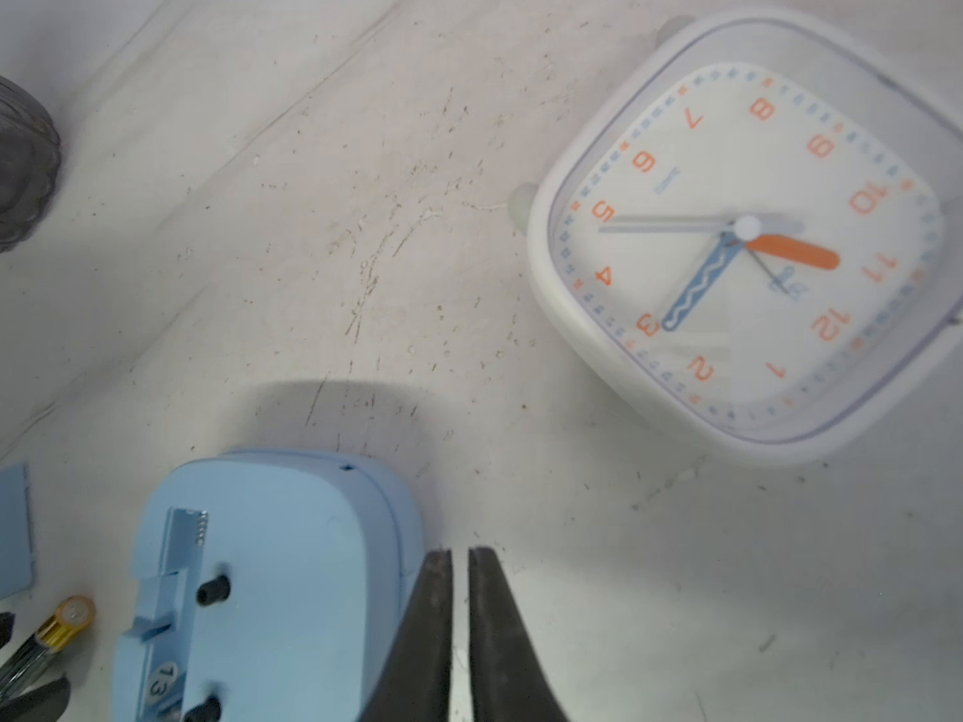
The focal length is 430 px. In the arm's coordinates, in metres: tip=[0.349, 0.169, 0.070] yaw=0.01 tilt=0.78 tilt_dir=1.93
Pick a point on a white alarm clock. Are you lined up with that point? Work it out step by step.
White alarm clock: at (775, 228)
Going straight down, the gripper lands at: (508, 530)
Error right in the picture: about 0.076 m
Error up in the picture: about 0.074 m
Picture right, in the arm's axes = (cos(yaw), sin(yaw)) = (cos(0.01), sin(0.01)) = (1.000, 0.010)
Picture up, in the arm's axes = (-sin(yaw), cos(yaw)) = (-0.010, 1.000)
Move = error right * picture right + error up * picture up = 0.076 * (1.000, 0.010) + 0.074 * (-0.010, 1.000) = (0.075, 0.075) m
Goal = tip + move = (0.349, 0.169) + (0.075, 0.075) = (0.424, 0.244) m
Distance to move = sqrt(0.075^2 + 0.075^2) = 0.106 m
Lined up (within 0.02 m)? 0.106 >= 0.02, so no
